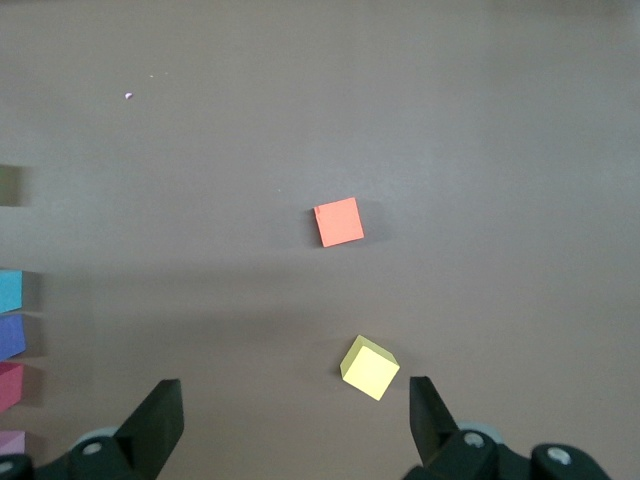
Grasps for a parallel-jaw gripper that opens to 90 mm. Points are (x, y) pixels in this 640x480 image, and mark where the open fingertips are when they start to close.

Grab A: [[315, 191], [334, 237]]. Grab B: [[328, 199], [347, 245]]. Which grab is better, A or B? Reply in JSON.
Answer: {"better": "B", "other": "finger_hits_object"}

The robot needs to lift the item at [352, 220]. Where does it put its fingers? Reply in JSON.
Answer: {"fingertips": [[311, 228], [363, 216]]}

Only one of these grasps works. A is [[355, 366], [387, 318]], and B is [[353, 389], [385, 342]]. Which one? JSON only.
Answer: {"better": "B", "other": "finger_hits_object"}

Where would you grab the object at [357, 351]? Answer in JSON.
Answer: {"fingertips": [[351, 387], [384, 342]]}

